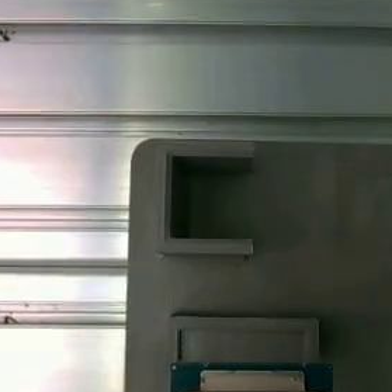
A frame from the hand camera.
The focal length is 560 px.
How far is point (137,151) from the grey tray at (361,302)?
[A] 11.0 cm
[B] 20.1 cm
[A] 11.0 cm
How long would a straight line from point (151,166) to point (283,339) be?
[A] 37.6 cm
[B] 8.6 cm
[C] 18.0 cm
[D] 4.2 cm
[B] 8.6 cm
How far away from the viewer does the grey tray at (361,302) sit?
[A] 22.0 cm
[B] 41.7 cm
[A] 22.0 cm
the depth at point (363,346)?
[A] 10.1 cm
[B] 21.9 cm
[B] 21.9 cm
